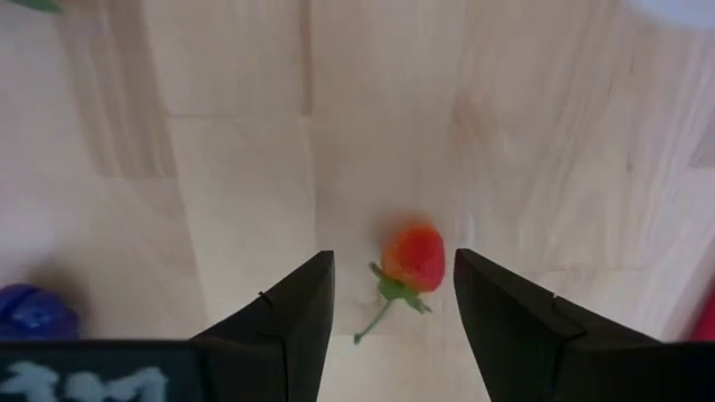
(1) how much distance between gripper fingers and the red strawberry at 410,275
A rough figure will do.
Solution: Around 2 centimetres
